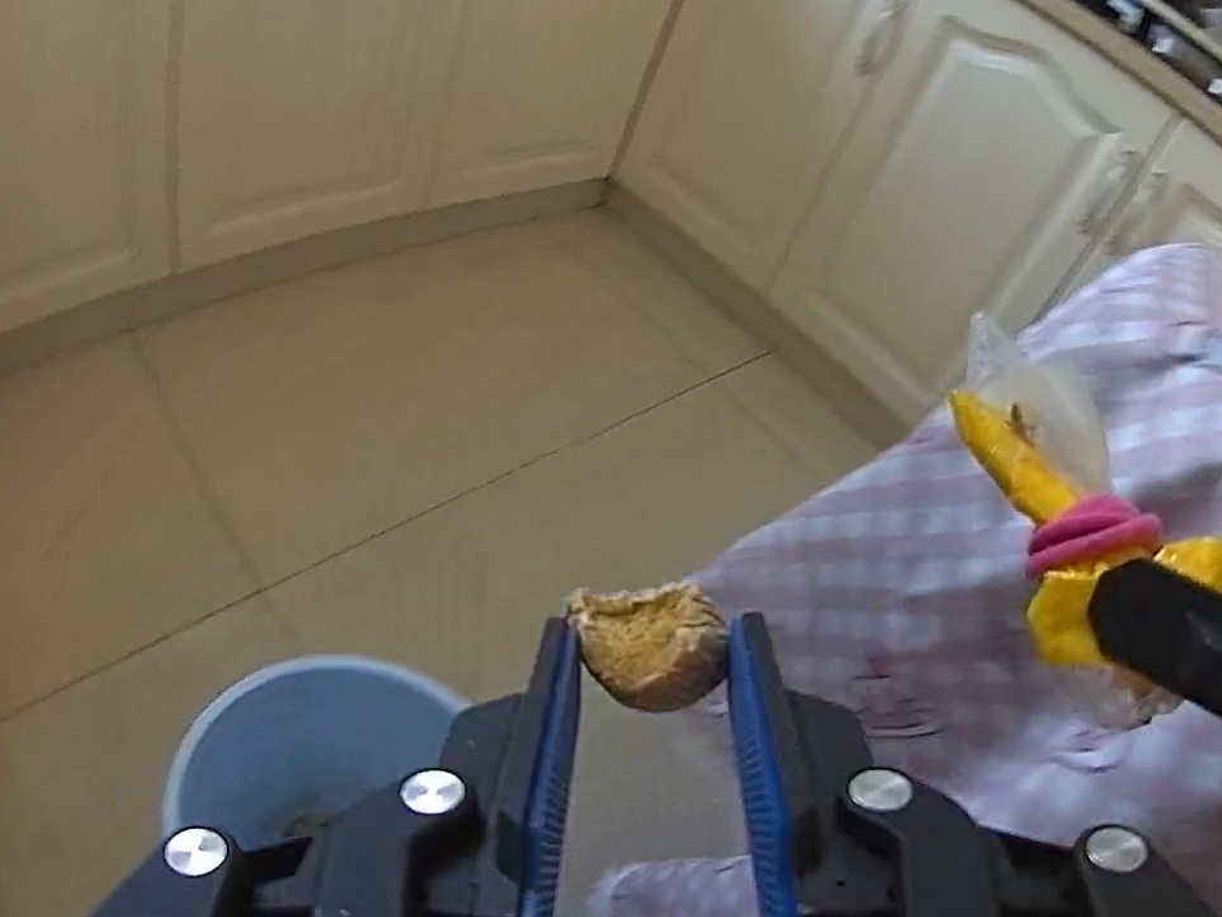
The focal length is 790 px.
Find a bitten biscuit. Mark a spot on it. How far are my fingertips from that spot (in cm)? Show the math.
Where the fingertips would meet: pixel (647, 648), depth: about 13.1 cm
Bitten biscuit: pixel (648, 643), depth: about 12.1 cm
Ahead = object depth - fingertip depth = 12.1 - 13.1 = -1.0 cm
Right of the fingertips: about 0.0 cm
Down from the fingertips: about -0.3 cm
Straight-line distance = sqrt(ahead^2 + right^2 + down^2) = sqrt((-1.0)^2 + 0.0^2 + (-0.3)^2) = 1.0 cm
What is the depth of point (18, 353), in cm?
80.3
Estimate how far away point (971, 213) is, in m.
1.043
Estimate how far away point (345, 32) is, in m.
0.860
